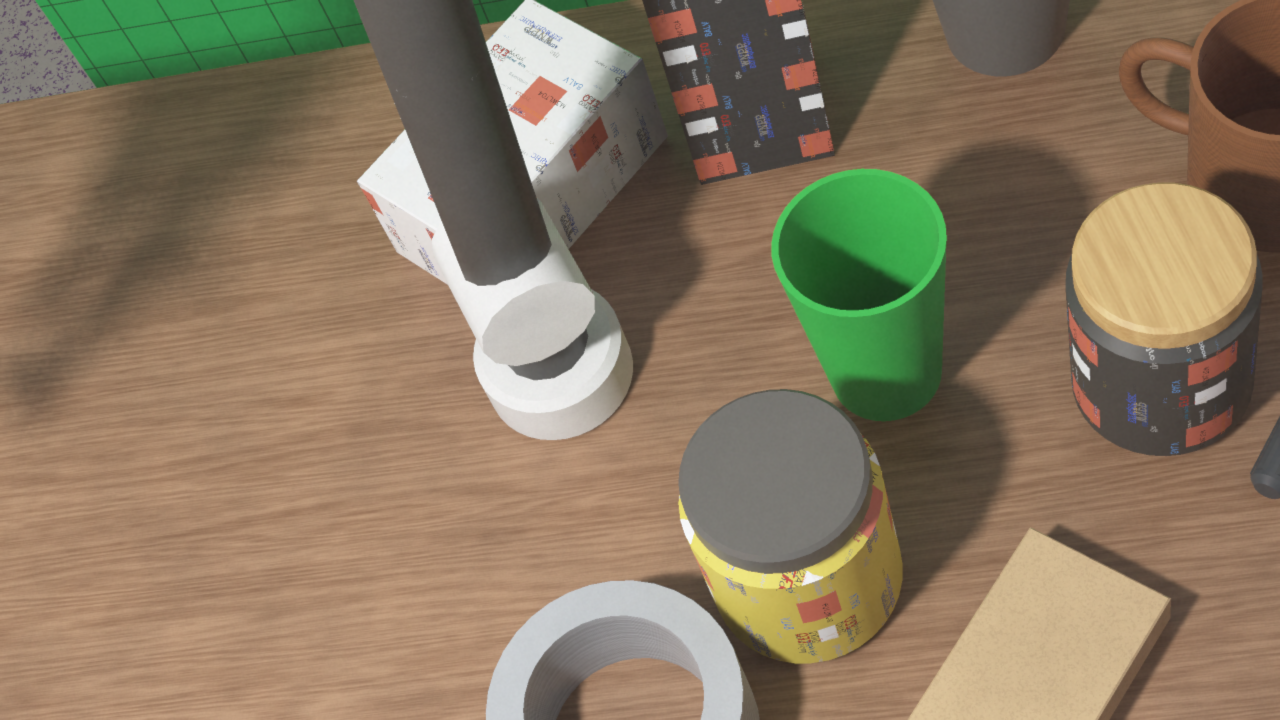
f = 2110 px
Prompt: How far off is the mug at (x=1237, y=91) from whoever took this picture in inches?
Response: 38.5 in

Prompt: Determine whether the jar at (x=791, y=525) is narrower than 6 in. Answer yes or no.
Response: Yes

